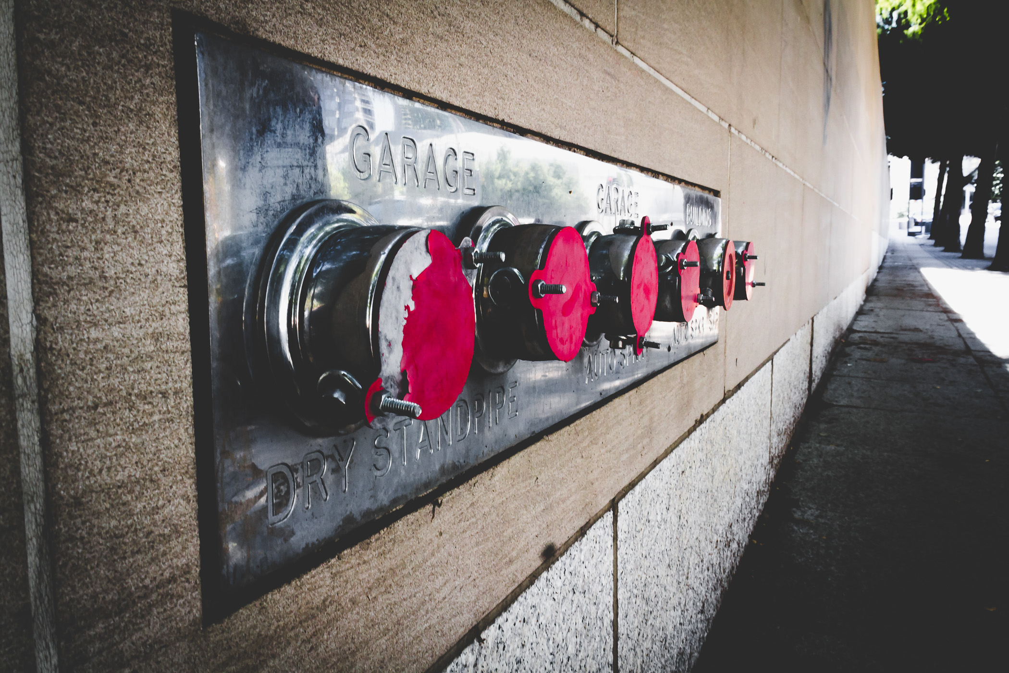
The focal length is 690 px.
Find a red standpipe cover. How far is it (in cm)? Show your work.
Pixel: (431, 328)
Opposite edges: (423, 419), (439, 231)
Size in pixels = √((439 − 423)² + (419 − 231)²) = 189 px
Physical size ≈ 9.6 cm
Depth = focal length × physical size / size in pixels = 690 × 9.6 / 189 = 35.0 cm
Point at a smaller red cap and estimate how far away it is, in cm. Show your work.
Pixel: (568, 303)
Opposite edges: (564, 361), (566, 227)
Size in pixels = √((566 − 564)² + (361 − 227)²) = 134 px
Physical size ≈ 9.0 cm
Depth = focal length × physical size / size in pixels = 690 × 9.0 / 134 = 46.3 cm
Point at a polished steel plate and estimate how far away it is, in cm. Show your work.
Pixel: (399, 186)
Opposite edges: (242, 585), (488, 93)
Size in pixels = √((488 − 242)² + (585 − 93)²) = 550 px
Physical size ≈ 31.1 cm
Depth = focal length × physical size / size in pixels = 690 × 31.1 / 550 = 39.0 cm
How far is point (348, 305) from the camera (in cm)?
31.4
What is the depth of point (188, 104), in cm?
31.9
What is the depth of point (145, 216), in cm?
30.9
